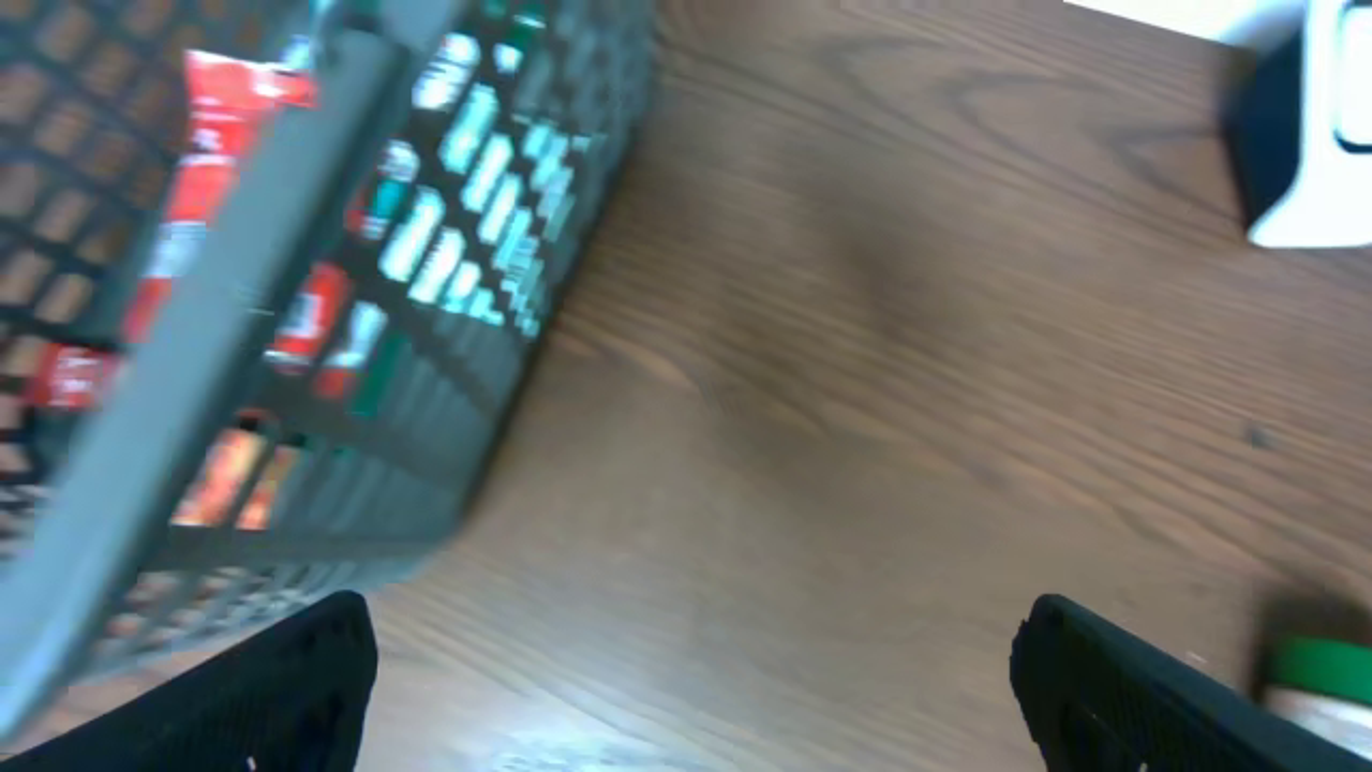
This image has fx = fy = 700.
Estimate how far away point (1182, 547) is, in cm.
37.2
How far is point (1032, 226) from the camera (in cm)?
42.5
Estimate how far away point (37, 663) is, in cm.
13.5
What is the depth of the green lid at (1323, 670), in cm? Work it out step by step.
True span ~ 2.5 cm
Edge pixels: (1318, 694), (1330, 641)
Span in the image = sqrt((1330 - 1318)**2 + (694 - 641)**2) = 54 px
Depth = focal length * true span / span in the image = 700 * 2.5 / 54 = 32.4 cm
